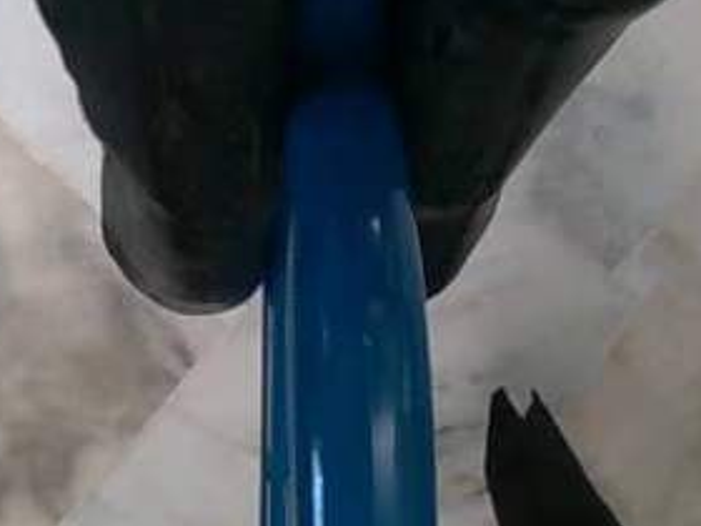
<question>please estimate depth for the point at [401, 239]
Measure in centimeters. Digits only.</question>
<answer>6.5</answer>
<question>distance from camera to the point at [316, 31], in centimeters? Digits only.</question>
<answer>6.9</answer>
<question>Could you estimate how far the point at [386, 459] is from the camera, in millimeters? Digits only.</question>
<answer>62</answer>
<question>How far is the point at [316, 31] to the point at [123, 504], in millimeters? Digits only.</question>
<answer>847</answer>
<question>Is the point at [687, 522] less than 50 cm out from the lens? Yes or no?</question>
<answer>no</answer>
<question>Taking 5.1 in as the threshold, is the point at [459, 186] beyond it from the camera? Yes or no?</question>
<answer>no</answer>
